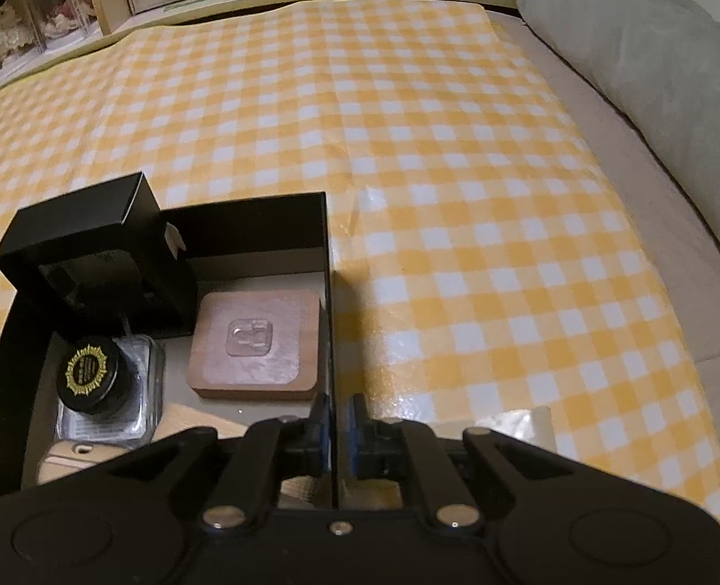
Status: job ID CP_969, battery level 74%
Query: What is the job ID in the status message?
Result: CP_969
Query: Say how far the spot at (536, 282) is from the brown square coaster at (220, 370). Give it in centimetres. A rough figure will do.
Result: approx. 21 cm
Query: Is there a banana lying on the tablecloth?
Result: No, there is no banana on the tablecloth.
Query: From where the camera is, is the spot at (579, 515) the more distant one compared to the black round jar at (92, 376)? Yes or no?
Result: no
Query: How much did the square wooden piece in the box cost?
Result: Can't tell from the photo
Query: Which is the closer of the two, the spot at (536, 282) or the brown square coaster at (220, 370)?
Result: the brown square coaster at (220, 370)
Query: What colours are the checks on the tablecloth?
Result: Yellow-orange and white
